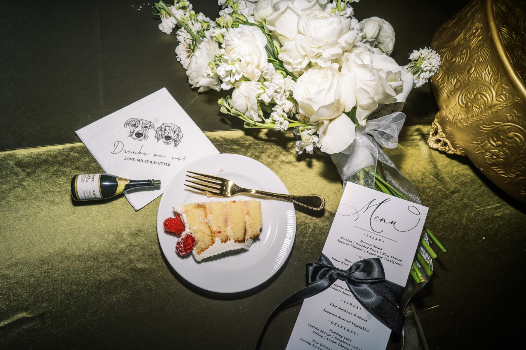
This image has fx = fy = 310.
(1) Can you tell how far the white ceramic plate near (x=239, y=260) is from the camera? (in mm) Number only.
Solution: 381
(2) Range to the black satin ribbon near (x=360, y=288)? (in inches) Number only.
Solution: 14.6
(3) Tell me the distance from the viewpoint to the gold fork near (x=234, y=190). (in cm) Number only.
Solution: 39.1
